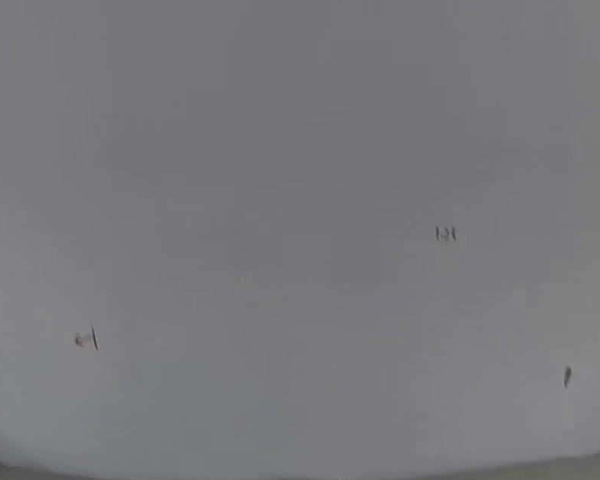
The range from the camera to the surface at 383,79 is 711 mm.
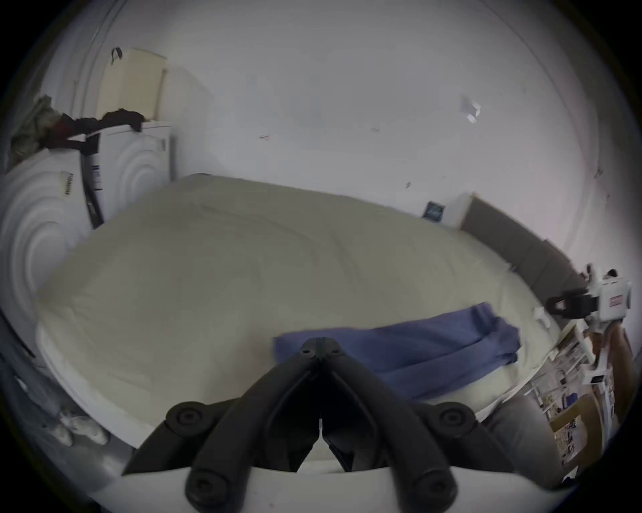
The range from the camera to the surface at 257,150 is 987 mm.
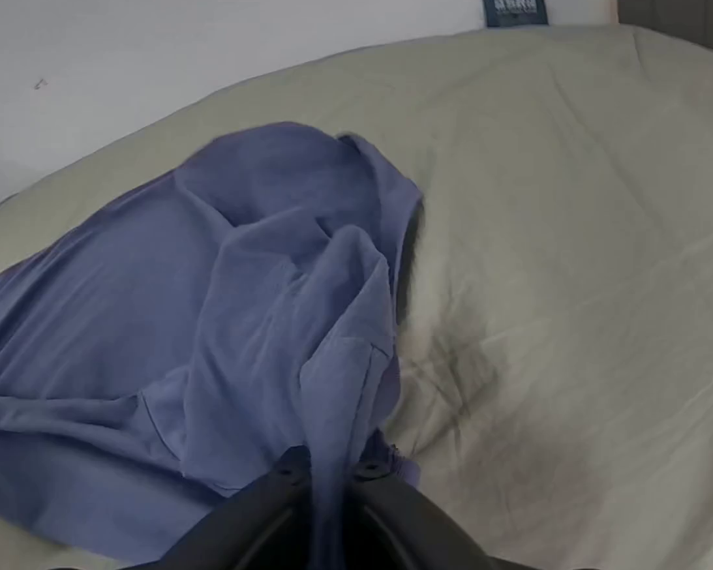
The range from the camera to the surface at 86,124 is 809 mm.
